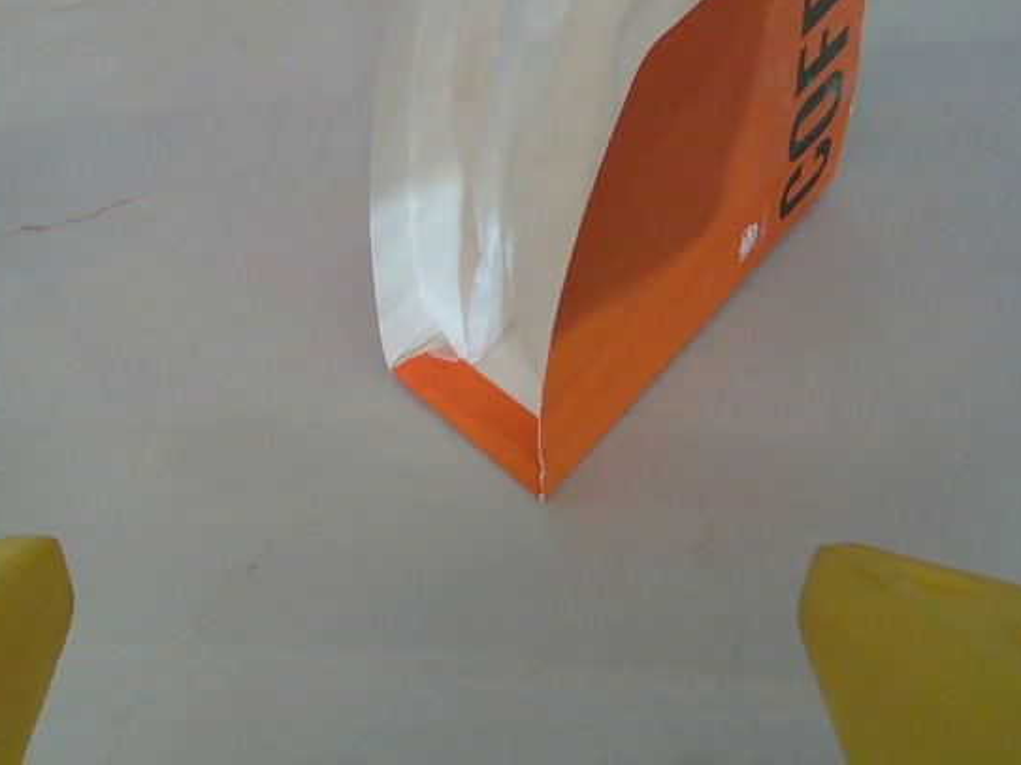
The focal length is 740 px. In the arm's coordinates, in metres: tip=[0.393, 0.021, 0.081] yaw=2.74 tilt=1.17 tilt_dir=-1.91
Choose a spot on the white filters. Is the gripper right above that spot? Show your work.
White filters: pixel (485, 106)
Going straight down, the gripper lands at: (483, 706)
Error right in the picture ≈ 0.011 m
Error up in the picture ≈ 0.096 m
Picture right, in the arm's axes = (cos(yaw), sin(yaw)) = (cos(2.74), sin(2.74)) = (-0.920, 0.391)
Picture up, in the arm's axes = (-sin(yaw), cos(yaw)) = (-0.391, -0.920)
Move = error right × picture right + error up × picture up = 0.011 × (-0.920, 0.391) + 0.096 × (-0.391, -0.920) = (-0.048, -0.084) m
Target = tip + move = (0.393, 0.021) + (-0.048, -0.084) = (0.345, -0.063) m
Distance to move = √((-0.048)² + (-0.084)²) = 0.097 m
Lined up (within 0.02 m)? 0.097 ≥ 0.02, so no
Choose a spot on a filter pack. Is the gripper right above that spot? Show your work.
Filter pack: pixel (673, 183)
Going straight down, the gripper lands at: (483, 706)
Error right in the picture ≈ 0.047 m
Error up in the picture ≈ 0.080 m
Picture right, in the arm's axes = (cos(yaw), sin(yaw)) = (cos(2.74), sin(2.74)) = (-0.920, 0.391)
Picture up, in the arm's axes = (-sin(yaw), cos(yaw)) = (-0.391, -0.920)
Move = error right × picture right + error up × picture up = 0.047 × (-0.920, 0.391) + 0.080 × (-0.391, -0.920) = (-0.075, -0.055) m
Target = tip + move = (0.393, 0.021) + (-0.075, -0.055) = (0.318, -0.034) m
Distance to move = √((-0.075)² + (-0.055)²) = 0.093 m
Lined up (within 0.02 m)? 0.093 ≥ 0.02, so no
